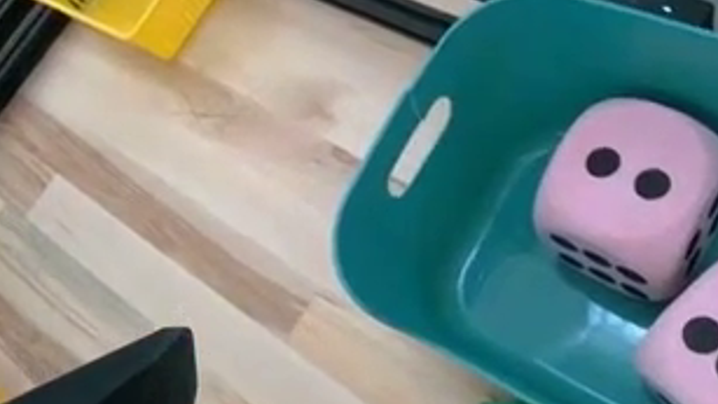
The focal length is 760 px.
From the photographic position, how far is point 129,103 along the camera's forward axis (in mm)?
638

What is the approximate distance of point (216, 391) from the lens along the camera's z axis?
0.502m

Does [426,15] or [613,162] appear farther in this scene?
[426,15]

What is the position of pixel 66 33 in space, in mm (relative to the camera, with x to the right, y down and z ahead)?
(-263, -152, 705)

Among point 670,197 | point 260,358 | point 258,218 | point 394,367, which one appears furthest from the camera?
point 258,218

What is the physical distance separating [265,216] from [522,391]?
0.789ft

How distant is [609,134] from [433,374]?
0.575 feet

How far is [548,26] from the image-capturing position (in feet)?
1.295

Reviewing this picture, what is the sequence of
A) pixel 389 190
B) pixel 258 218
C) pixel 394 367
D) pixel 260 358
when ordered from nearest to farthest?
pixel 389 190
pixel 394 367
pixel 260 358
pixel 258 218

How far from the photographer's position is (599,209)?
0.369 metres

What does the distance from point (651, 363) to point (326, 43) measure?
34.9 centimetres

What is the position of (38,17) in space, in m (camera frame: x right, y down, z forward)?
(-0.287, -0.166, 0.703)

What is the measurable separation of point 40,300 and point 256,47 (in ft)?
0.840

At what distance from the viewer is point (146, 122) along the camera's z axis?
62.2 cm

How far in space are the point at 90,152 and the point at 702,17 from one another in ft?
2.251

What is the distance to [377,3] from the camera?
567 mm

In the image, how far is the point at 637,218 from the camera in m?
0.360

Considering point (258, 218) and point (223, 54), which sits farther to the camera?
point (223, 54)

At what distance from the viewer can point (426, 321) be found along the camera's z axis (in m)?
0.429

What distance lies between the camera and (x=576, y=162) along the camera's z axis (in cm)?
38.1

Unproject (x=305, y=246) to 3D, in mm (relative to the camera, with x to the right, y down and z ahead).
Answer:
(-36, 31, 520)

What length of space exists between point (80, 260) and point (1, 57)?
0.236m
